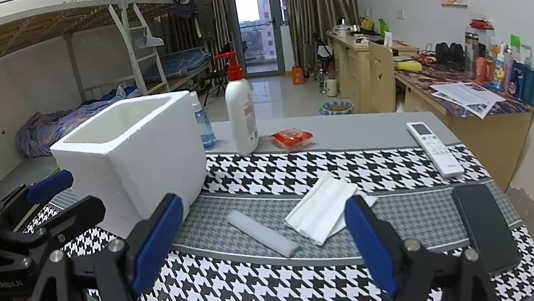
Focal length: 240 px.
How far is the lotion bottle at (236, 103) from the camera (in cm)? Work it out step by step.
Real size ≈ 5.1 cm
Opposite edges: (226, 106), (252, 100)
Size in the image = √((252 - 226)² + (106 - 100)²) = 27 px
Depth = focal length × real size / size in the image = 240 × 5.1 / 27 = 45.3 cm
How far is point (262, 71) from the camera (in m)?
4.098
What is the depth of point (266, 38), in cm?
382.9
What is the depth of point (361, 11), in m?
2.973
